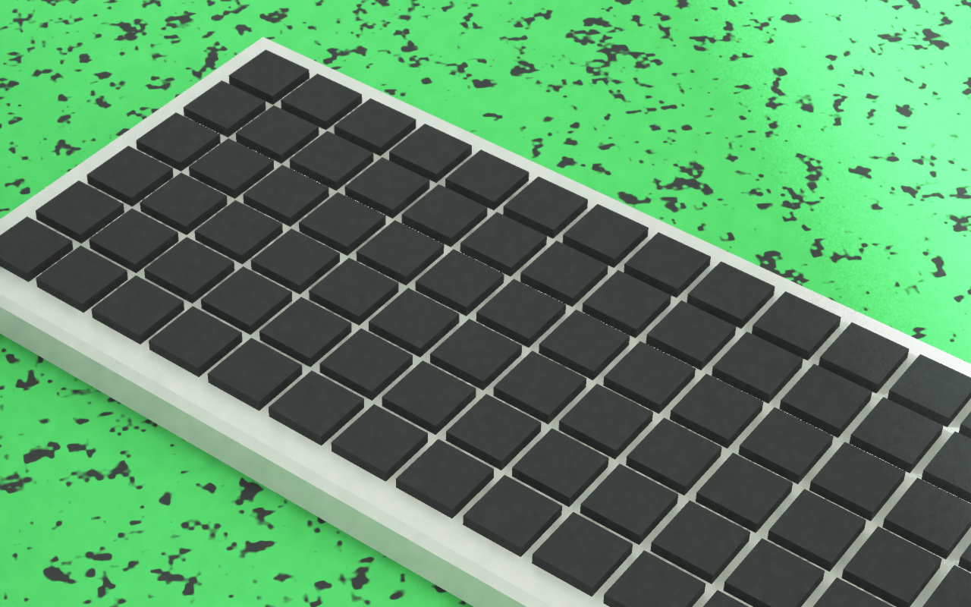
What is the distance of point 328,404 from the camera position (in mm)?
512

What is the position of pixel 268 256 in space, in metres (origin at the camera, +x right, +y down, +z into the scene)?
(-0.055, -0.012, 0.552)

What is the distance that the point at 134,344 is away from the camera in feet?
1.739

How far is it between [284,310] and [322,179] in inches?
2.02

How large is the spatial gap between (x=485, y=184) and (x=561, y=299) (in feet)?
0.154

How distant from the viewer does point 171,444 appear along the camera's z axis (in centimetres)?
52.5

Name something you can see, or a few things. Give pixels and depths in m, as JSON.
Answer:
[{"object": "keyboard", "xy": [491, 360], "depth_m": 0.525}]

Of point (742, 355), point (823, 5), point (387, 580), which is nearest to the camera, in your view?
point (387, 580)

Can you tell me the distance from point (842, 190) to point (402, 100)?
12.9cm

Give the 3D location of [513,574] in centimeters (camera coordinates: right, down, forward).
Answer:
(0.6, 6.0, 47.8)

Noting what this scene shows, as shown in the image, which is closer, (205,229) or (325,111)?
(205,229)

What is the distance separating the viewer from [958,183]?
609 mm

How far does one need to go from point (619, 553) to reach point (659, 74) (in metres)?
0.207

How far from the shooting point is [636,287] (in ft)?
1.793

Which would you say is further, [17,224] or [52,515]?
[17,224]

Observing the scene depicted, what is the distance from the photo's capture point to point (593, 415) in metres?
0.512

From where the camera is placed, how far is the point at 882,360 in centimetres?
52.8

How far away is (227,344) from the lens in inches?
20.75
